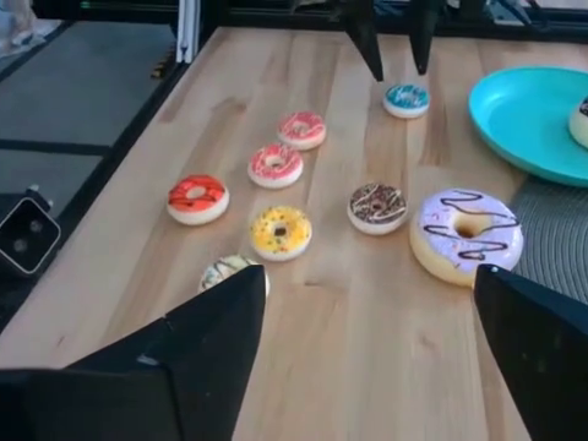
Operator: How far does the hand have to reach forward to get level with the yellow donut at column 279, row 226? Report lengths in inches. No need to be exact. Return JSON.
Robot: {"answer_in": 8}
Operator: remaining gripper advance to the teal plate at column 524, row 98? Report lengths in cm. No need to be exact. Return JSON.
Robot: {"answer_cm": 38}
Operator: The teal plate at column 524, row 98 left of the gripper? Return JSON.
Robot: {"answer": false}
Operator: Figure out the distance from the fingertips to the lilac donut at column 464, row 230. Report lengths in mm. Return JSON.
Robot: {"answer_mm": 219}
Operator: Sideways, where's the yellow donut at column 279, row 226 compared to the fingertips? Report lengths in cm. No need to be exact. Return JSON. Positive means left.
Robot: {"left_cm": 6}
